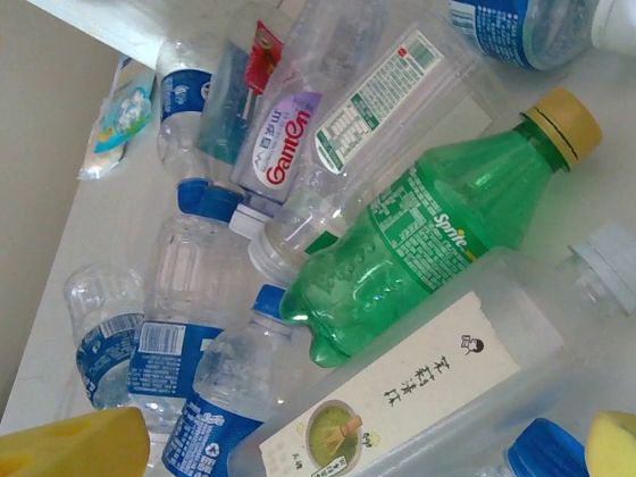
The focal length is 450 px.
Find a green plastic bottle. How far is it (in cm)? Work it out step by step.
Location: (466, 201)
Endpoints: (289, 320), (593, 119)
Apparent span = √((593 − 289)² + (320 − 119)²) = 364 px
Real span ≈ 15.7 cm
Distance from the camera = focal length × real span / apparent span = 450 × 15.7 / 364 = 19.4 cm
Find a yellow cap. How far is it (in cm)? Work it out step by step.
Location: (561, 116)
Endpoints: (544, 98), (589, 151)
Apparent span = √((589 − 544)² + (151 − 98)²) = 70 px
Real span ≈ 2.8 cm
Distance from the camera = focal length × real span / apparent span = 450 × 2.8 / 70 = 18.0 cm
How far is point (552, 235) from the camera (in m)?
0.209
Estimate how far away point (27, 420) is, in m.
0.503
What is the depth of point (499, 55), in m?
0.211
